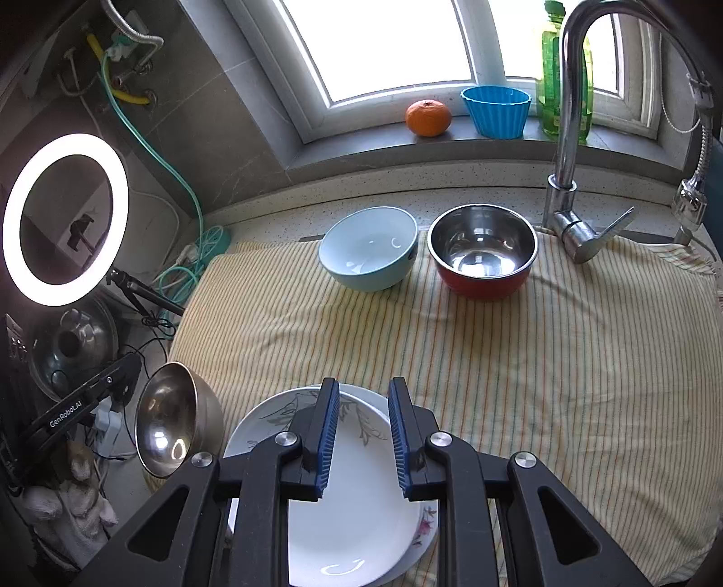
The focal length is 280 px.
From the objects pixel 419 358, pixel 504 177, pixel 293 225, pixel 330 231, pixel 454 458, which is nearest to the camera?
pixel 454 458

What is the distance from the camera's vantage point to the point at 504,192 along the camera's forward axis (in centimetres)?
38.2

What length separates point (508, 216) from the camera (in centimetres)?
25.4

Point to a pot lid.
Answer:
(72, 348)

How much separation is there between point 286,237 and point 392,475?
434 mm

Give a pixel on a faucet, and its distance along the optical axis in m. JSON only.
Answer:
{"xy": [570, 136], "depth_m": 0.172}

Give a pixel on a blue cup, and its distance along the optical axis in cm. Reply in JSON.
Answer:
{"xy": [497, 111], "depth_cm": 27.9}

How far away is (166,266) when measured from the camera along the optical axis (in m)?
0.56

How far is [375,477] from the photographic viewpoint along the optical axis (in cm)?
20.3

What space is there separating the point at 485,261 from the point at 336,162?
1.045 feet

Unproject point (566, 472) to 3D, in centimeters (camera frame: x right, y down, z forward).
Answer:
(17.6, 13.7, 16.3)

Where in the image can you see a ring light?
(66, 217)

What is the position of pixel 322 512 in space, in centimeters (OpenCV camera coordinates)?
(-3.5, 17.3, 19.6)

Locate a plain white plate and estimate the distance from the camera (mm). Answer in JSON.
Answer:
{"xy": [357, 519], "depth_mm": 184}

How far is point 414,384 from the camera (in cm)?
24.9

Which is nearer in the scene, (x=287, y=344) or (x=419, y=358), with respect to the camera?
(x=419, y=358)

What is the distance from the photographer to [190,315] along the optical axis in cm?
42.1

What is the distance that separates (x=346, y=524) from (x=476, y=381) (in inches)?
6.68

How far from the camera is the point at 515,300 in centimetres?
25.6

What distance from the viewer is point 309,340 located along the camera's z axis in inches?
12.36

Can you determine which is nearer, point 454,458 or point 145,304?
point 454,458

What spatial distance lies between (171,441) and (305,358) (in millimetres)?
214

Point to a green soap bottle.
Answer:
(554, 77)
